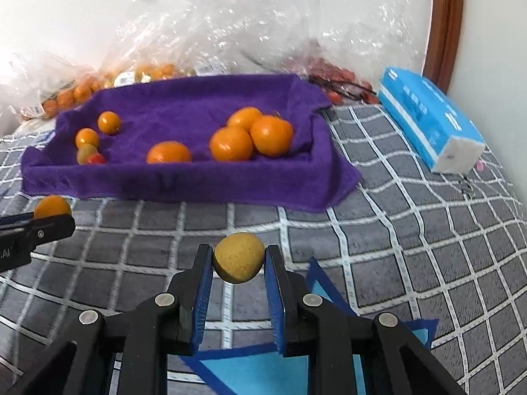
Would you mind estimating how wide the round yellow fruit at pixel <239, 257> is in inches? 1.0
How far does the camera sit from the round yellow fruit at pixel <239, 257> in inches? 4.3
